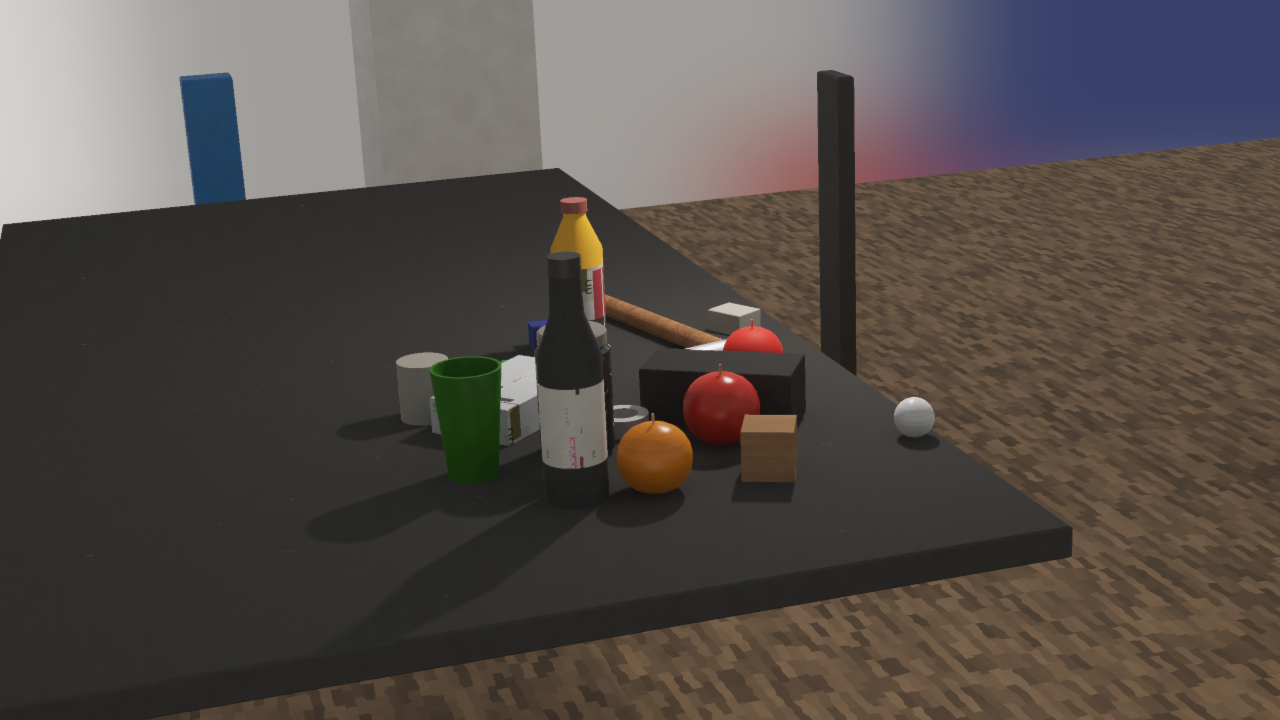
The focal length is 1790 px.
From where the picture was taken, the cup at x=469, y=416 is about 1.68m away.
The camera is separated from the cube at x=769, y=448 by 1.66m.
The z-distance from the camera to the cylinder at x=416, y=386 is 1.86m.
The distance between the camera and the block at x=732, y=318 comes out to 2.13m.
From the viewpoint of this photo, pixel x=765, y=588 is 1.47m away.
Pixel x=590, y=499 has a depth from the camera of 1.63m.
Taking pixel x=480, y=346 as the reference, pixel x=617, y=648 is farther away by 1.03m.
